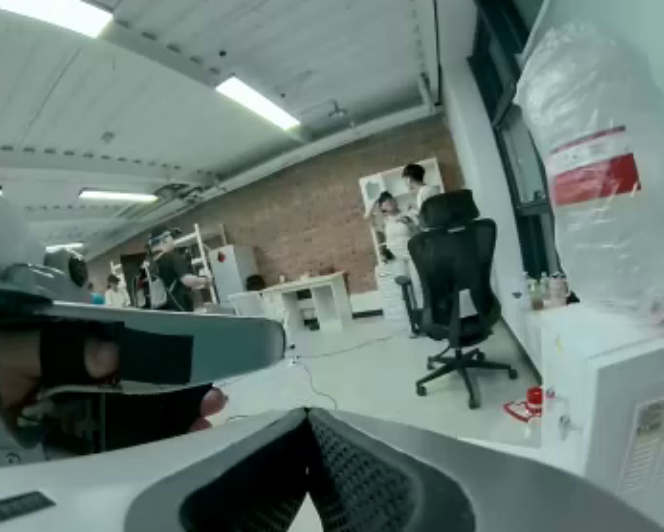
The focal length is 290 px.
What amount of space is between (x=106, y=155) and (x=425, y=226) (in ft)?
11.915

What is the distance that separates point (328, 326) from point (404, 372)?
1.830 meters

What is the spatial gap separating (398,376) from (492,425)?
2.964 ft

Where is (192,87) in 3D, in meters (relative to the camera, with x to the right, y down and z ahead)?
(-1.252, -1.646, 2.242)

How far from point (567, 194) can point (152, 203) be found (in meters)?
5.515

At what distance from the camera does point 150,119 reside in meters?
2.489

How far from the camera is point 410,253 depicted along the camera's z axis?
1.579m

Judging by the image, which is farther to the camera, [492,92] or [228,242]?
[228,242]

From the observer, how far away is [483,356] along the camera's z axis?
6.758ft

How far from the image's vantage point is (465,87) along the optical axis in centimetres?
242.3

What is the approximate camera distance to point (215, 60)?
2.028m

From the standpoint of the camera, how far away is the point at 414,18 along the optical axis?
2.045m

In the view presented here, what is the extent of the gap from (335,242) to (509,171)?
250.1cm

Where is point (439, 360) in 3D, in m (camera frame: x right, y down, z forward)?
(0.794, 0.693, 2.023)

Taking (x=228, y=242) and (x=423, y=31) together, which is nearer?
(x=423, y=31)

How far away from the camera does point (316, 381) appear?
2.385 metres

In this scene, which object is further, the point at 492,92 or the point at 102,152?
the point at 102,152

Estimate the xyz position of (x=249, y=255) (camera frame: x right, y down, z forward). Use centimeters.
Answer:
(-133.2, -17.4, 457.9)

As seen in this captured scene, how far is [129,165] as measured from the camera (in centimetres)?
315.8

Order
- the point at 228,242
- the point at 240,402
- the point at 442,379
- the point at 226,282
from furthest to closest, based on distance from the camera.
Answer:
the point at 228,242 → the point at 226,282 → the point at 240,402 → the point at 442,379

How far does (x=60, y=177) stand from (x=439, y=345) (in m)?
4.553

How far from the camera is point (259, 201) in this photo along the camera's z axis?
458.2cm

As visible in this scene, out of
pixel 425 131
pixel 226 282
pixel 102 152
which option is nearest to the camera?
pixel 102 152
